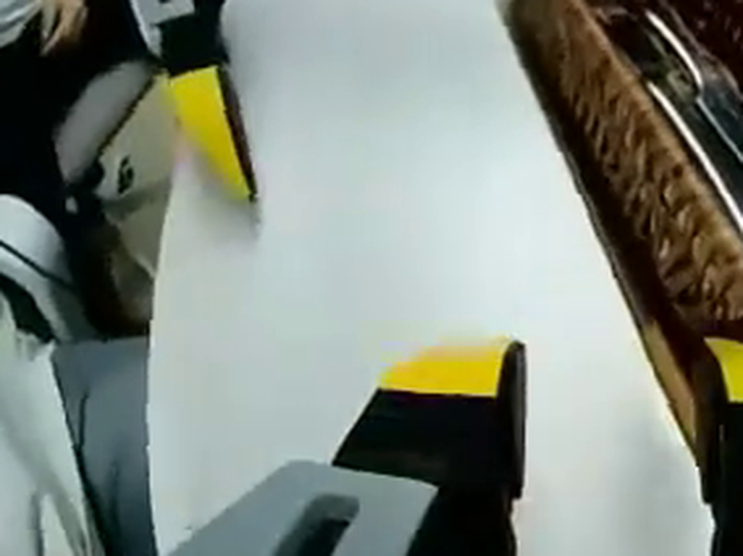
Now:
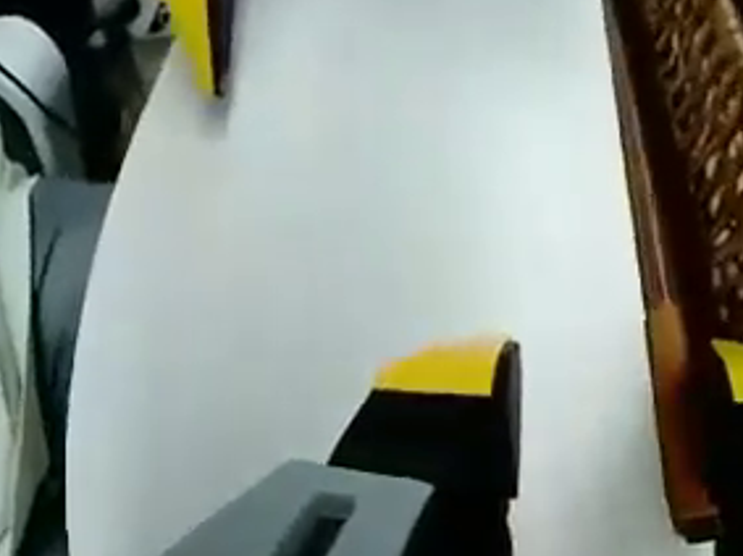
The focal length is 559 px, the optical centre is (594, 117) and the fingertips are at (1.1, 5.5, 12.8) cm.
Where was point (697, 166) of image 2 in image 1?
[631, 198]
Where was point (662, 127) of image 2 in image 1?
[597, 172]
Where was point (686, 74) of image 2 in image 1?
[605, 126]
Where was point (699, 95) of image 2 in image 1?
[619, 141]
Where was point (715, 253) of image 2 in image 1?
[662, 264]
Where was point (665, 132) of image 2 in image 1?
[600, 176]
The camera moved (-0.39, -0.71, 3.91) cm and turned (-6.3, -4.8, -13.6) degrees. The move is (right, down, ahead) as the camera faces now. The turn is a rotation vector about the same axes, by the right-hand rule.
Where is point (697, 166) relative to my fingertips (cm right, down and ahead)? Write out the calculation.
In image 1: (631, 198)
Lens distortion: small
Corrected for the turn = (631, 198) rotated by (6.3, 4.8, 13.6) degrees = (664, 149)
Disparity in x = 664 - 697 = -33 px
Pixels from centre = 664 - 594 = 70 px
Depth = (focal length * move right - pixels from centre * move ahead) / disparity = (559 * (-0.39) - 70 * 3.91) / (-33) = (-218.01 - 273.7) / (-33) = -491.71 / (-33) = 14.9 cm
Right of the camera = (x - centre x) * depth / focal length = (697 - 594) * 14.9 / 559 = 2.7 cm
Down from the camera = (y - centre y) * depth / focal length = (166 - 117) * 14.9 / 559 = 1.3 cm
From the fingertips = (right, down, depth) - fingertips = (2.7, 1.3, 14.9) - (1.1, 5.5, 12.8) = (1.6, -4.2, 2.1) cm
Is that point where the fingertips would close? no
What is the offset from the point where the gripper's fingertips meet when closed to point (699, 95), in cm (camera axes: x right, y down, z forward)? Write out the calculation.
In image 1: (619, 141)
Lens distortion: small
Corrected for the turn = (619, 141) rotated by (6.3, 4.8, 13.6) degrees = (667, 91)
Disparity in x = 667 - 699 = -32 px
Pixels from centre = 667 - 594 = 73 px
Depth = (focal length * move right - pixels from centre * move ahead) / disparity = (559 * (-0.39) - 73 * 3.91) / (-32) = (-218.01 - 285.43) / (-32) = -503.44 / (-32) = 15.7 cm
Right of the camera = (x - centre x) * depth / focal length = (699 - 594) * 15.7 / 559 = 2.9 cm
Down from the camera = (y - centre y) * depth / focal length = (95 - 117) * 15.7 / 559 = -0.6 cm
From the fingertips = (right, down, depth) - fingertips = (2.9, -0.6, 15.7) - (1.1, 5.5, 12.8) = (1.8, -6.1, 2.9) cm
Is that point where the fingertips would close? no
